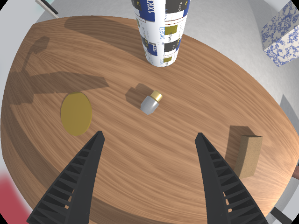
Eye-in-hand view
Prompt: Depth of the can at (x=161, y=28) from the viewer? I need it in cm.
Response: Maybe 8.1 cm.

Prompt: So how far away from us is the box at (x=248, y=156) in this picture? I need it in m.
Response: 0.132 m or so.

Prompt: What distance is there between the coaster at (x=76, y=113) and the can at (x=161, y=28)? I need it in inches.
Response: Roughly 7.7 in in a straight line.

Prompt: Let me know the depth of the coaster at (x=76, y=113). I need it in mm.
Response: Roughly 182 mm from the viewpoint.

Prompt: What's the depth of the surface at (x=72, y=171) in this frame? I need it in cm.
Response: About 6.1 cm from the camera.

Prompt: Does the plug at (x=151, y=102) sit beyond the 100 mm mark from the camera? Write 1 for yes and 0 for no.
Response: 1

